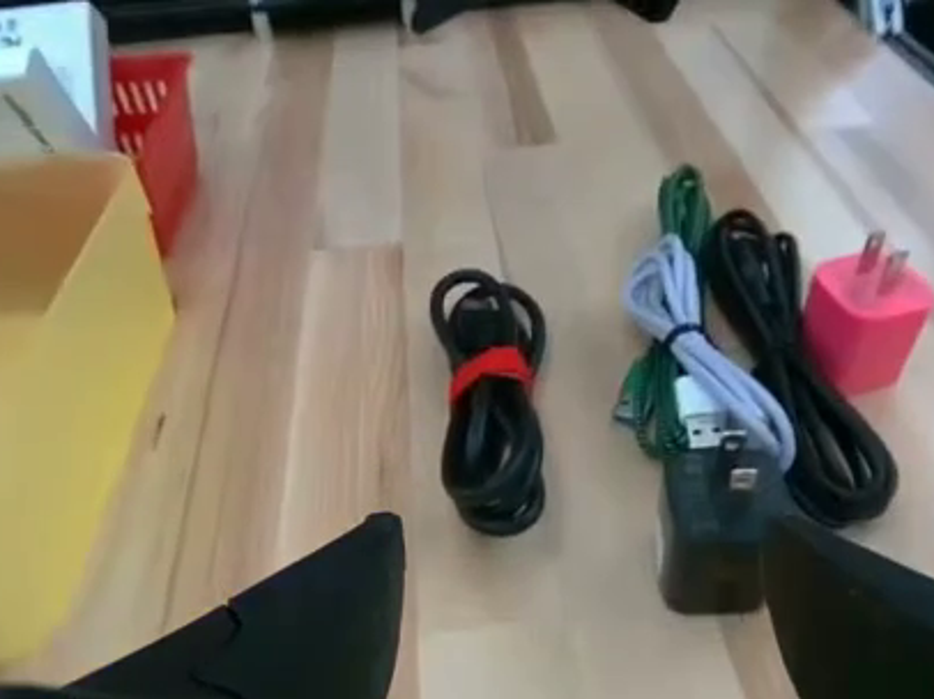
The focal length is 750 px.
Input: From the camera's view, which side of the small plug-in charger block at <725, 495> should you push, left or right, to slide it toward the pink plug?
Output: left
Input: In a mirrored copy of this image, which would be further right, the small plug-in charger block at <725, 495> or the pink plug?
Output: the small plug-in charger block
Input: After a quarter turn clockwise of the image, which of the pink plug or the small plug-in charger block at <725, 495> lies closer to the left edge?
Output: the small plug-in charger block
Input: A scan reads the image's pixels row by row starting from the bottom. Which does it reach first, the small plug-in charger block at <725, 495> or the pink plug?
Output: the small plug-in charger block
